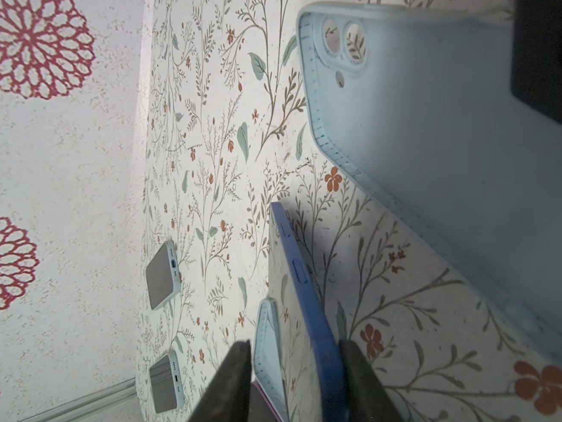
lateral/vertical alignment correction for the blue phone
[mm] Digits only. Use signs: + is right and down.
(6, -8)
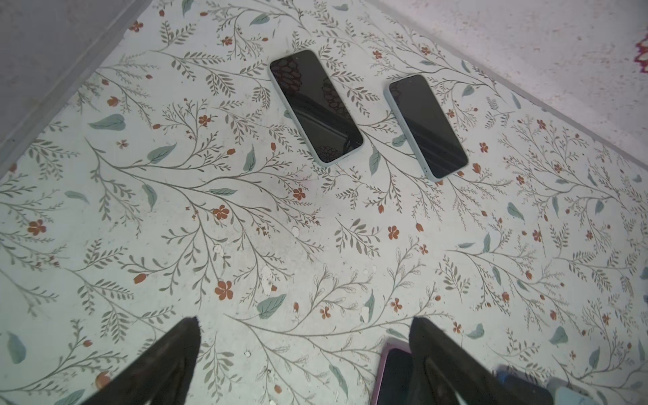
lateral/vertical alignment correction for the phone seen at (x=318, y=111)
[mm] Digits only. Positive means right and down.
(21, -53)
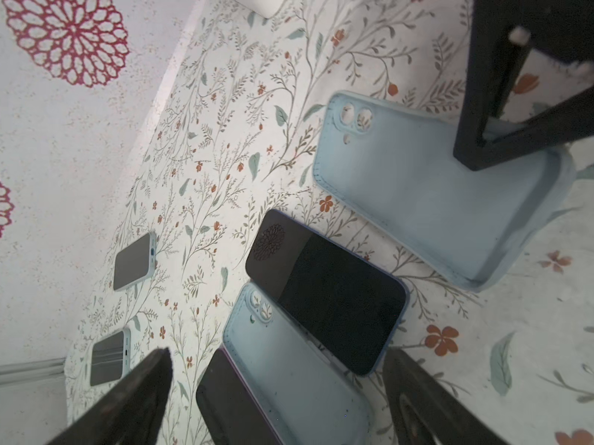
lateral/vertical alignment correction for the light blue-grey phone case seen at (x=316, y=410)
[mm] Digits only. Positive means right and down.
(32, 123)
